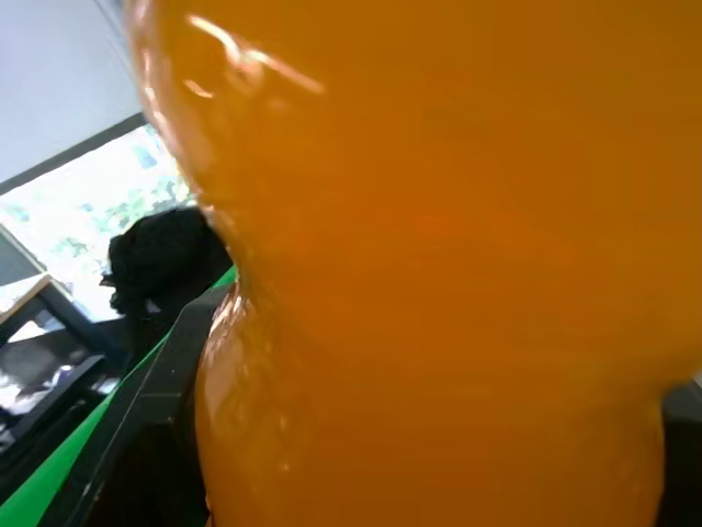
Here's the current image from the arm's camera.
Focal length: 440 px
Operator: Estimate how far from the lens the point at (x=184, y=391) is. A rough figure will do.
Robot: The point at (x=184, y=391) lies at roughly 62 millimeters from the camera.
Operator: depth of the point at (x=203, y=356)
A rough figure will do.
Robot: The camera depth at the point at (x=203, y=356) is 66 millimeters.
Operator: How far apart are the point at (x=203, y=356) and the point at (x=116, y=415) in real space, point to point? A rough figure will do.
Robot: The vector from the point at (x=203, y=356) to the point at (x=116, y=415) has a length of 15 millimeters.
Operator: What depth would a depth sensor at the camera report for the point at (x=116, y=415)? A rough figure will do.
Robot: The point at (x=116, y=415) is at a depth of 63 millimeters.
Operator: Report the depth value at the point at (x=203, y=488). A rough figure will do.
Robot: The point at (x=203, y=488) lies at roughly 63 millimeters from the camera.
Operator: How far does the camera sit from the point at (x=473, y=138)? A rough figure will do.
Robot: The range from the camera to the point at (x=473, y=138) is 55 millimeters.
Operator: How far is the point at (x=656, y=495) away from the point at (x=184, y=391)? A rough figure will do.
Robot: The real-world distance between the point at (x=656, y=495) and the point at (x=184, y=391) is approximately 69 millimeters.
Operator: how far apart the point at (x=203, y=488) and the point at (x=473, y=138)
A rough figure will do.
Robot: The distance of the point at (x=203, y=488) from the point at (x=473, y=138) is about 62 millimeters.
